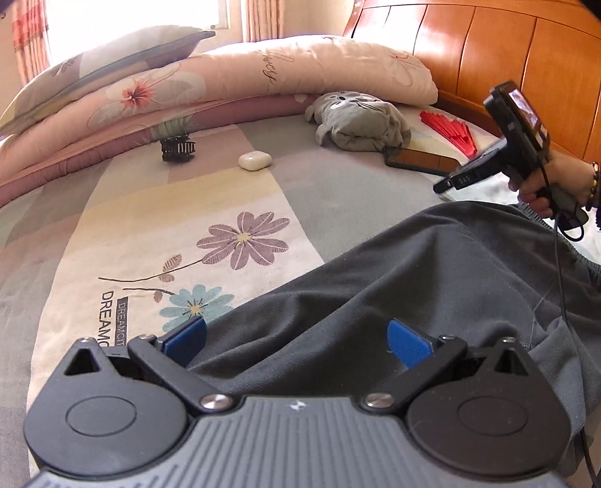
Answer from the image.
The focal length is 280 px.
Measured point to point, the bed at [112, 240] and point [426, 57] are 118.0 cm apart.
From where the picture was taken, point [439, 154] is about 48.6 cm away.
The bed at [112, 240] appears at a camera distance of 32.9 cm.
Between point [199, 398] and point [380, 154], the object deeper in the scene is point [380, 154].
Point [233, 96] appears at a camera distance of 59.4 cm.
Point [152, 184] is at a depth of 44.2 cm.
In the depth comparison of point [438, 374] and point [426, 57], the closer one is point [438, 374].
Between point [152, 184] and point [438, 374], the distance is 50.5 cm.
